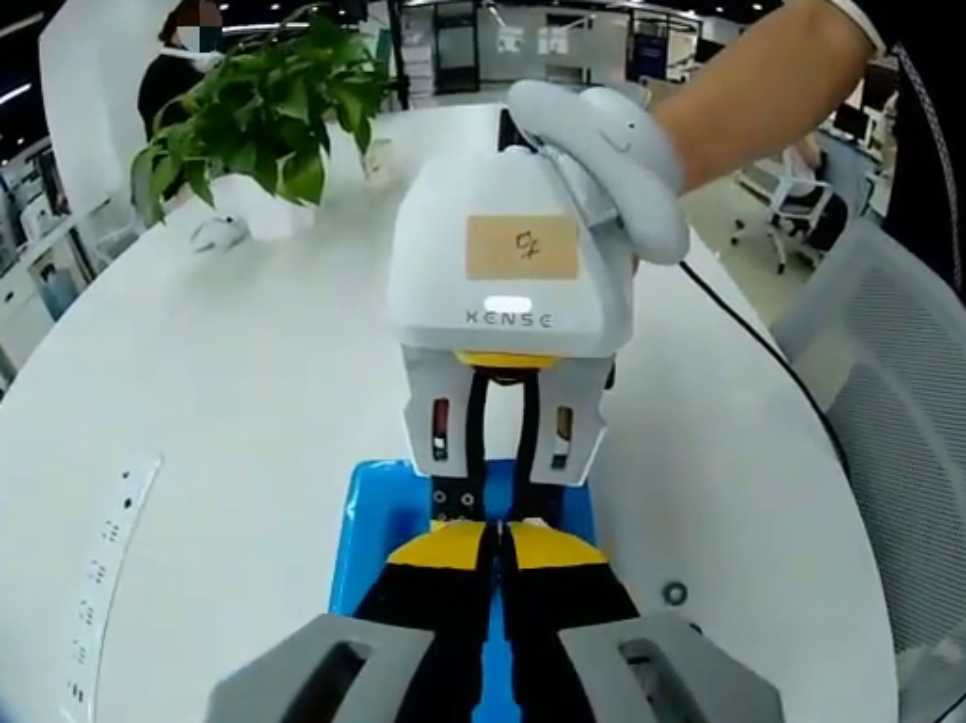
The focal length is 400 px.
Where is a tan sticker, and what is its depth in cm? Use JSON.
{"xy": [509, 247], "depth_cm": 8.7}
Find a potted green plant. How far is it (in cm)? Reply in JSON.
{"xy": [257, 112], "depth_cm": 34.6}
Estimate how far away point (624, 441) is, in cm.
26.2
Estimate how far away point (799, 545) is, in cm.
18.3
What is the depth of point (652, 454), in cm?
25.2
